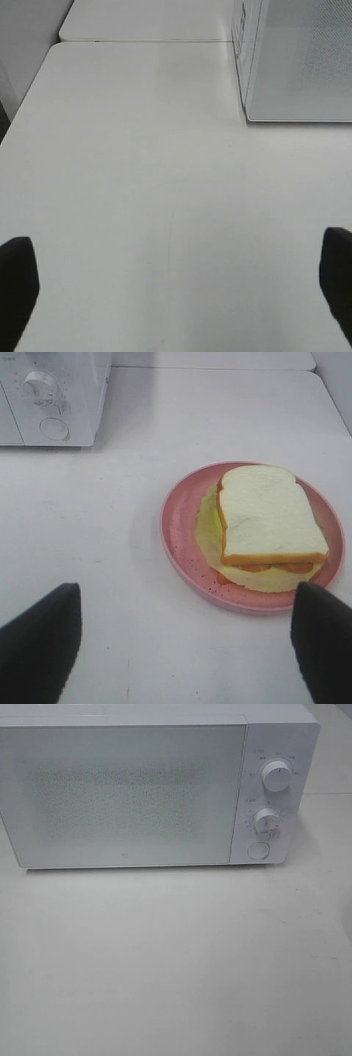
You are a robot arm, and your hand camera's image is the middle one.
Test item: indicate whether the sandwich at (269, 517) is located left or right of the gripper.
right

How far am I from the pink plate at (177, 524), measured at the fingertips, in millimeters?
322 mm

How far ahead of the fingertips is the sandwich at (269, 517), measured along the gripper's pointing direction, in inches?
10.4 in

